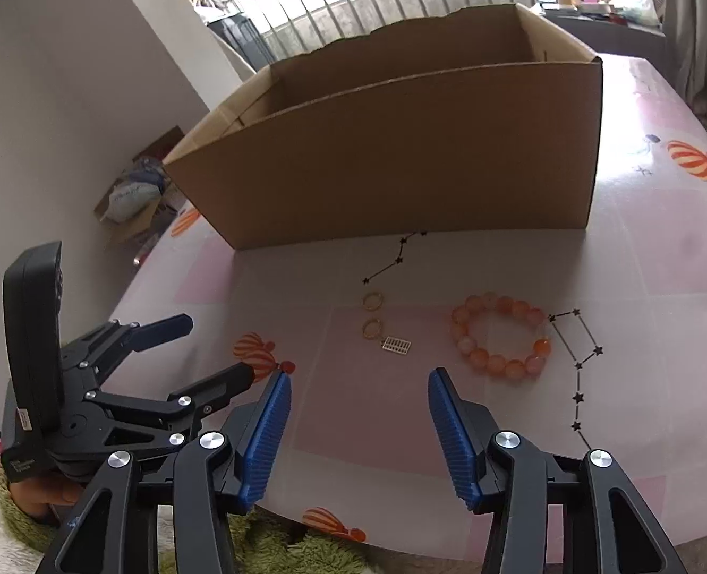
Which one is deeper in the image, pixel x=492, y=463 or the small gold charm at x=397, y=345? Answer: The small gold charm at x=397, y=345.
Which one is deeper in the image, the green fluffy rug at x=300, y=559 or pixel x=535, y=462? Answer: The green fluffy rug at x=300, y=559.
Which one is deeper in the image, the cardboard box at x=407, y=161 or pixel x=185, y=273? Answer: Pixel x=185, y=273.
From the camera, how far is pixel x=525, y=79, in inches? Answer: Approx. 4.1 inches.
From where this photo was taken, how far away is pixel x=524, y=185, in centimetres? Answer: Approx. 15.9 centimetres.
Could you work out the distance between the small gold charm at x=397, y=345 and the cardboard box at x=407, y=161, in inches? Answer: Approx. 4.2 inches.
